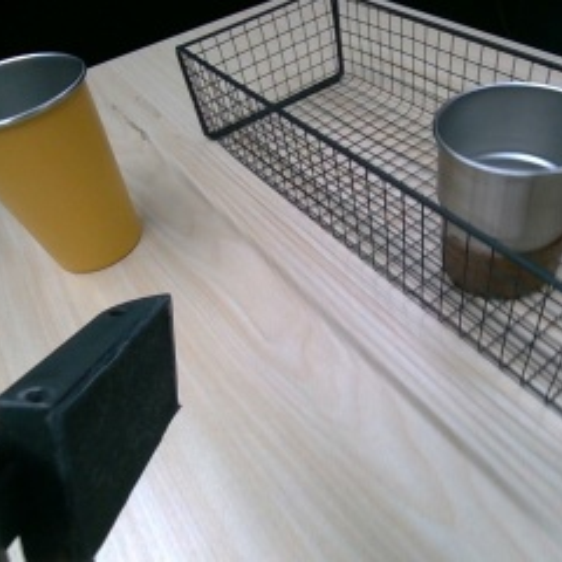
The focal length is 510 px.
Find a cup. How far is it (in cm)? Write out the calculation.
Location: (48, 193)
Opposite edges: (0, 203), (94, 109)
Apparent size = sqrt((94 - 0)^2 + (203 - 109)^2) = 133 px
True size: about 7.5 cm
Depth = focal length * true size / apparent size = 510 * 7.5 / 133 = 28.8 cm
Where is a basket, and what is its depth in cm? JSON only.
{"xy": [324, 78], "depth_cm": 47.2}
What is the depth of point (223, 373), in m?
0.27
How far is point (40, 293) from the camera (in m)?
0.32
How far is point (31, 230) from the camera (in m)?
0.30
